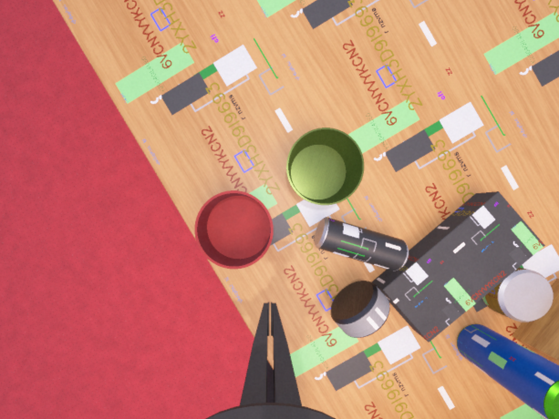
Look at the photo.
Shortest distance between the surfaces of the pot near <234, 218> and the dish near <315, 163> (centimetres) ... 4.9
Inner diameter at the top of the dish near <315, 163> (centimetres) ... 11.1
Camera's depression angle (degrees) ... 87
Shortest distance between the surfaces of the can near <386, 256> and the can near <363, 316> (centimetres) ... 2.7
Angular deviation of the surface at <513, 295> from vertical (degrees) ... 90
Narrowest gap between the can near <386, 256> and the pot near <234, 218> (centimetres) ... 7.2
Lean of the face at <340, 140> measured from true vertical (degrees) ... 10
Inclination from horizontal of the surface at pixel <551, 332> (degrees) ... 90
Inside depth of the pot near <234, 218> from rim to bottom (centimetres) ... 4.8
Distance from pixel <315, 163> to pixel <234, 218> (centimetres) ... 16.8
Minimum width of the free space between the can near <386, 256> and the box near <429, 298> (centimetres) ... 0.8
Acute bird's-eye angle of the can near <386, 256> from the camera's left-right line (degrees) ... 17
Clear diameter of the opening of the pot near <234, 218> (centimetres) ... 11.1
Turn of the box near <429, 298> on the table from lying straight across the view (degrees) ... 41
